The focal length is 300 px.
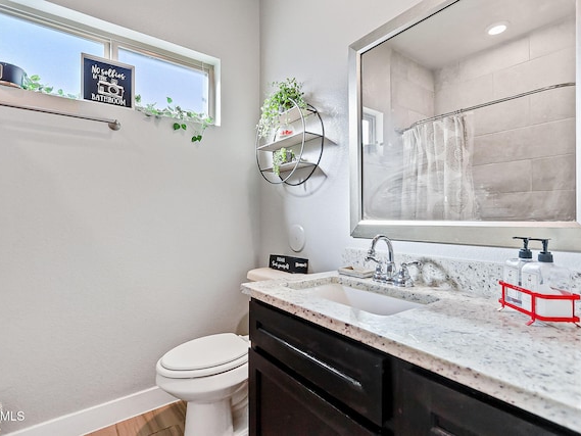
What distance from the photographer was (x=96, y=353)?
1569 mm

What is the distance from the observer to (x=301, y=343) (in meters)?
0.87

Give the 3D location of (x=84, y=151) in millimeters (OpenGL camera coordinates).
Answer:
(-1083, 348, -1537)

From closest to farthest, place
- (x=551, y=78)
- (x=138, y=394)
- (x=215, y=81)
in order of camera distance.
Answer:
(x=551, y=78)
(x=138, y=394)
(x=215, y=81)

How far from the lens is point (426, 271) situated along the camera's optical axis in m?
1.15

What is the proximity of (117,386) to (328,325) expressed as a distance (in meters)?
1.50

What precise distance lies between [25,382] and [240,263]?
1.24 metres

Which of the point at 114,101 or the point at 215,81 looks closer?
the point at 114,101

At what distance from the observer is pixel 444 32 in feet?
3.69

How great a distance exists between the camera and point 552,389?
451mm

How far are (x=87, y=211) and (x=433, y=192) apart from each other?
1655 millimetres

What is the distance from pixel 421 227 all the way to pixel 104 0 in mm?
1989

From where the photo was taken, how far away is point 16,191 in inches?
54.1

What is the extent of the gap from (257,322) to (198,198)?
42.2 inches

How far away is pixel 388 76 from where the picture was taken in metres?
1.31

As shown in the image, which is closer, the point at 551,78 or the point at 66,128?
the point at 551,78

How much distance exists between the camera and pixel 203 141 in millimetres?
1910

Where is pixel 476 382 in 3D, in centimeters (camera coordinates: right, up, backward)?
(30, -27, -50)

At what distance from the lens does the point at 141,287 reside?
66.9 inches

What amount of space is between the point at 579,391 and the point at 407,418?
286mm

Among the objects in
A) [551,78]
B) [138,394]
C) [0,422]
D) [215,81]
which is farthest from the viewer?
[215,81]

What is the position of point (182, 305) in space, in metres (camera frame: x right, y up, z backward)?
(-0.67, -0.54, -1.84)

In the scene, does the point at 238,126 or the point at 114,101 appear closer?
the point at 114,101
